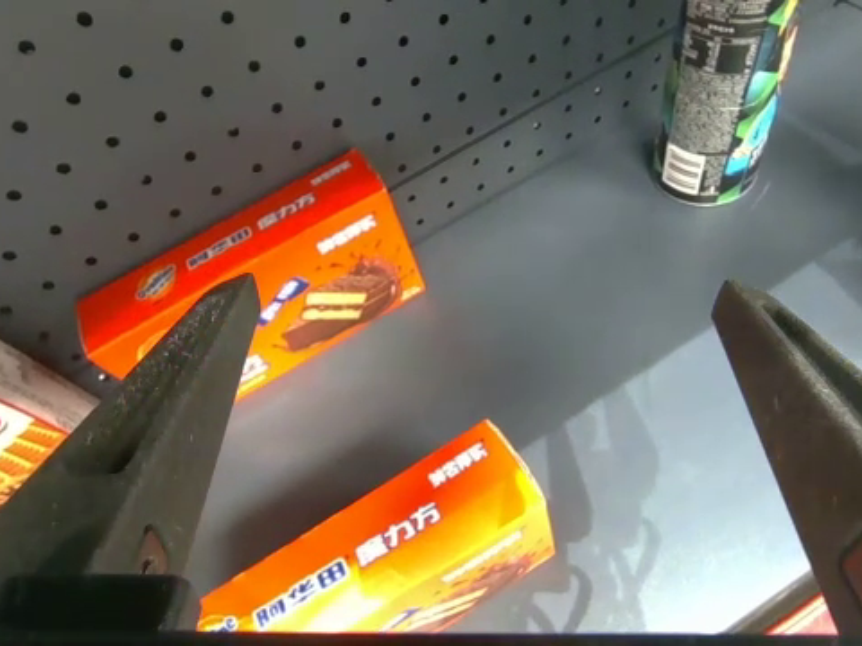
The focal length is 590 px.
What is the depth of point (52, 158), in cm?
26.1
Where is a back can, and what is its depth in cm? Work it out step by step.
Location: (724, 90)
Edge pixels: (664, 82), (776, 109)
Size in pixels = √((776 − 664)² + (109 − 82)²) = 115 px
Physical size ≈ 6.3 cm
Distance = focal length × physical size / size in pixels = 590 × 6.3 / 115 = 32.3 cm
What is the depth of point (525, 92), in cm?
36.7
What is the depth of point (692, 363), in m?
0.328
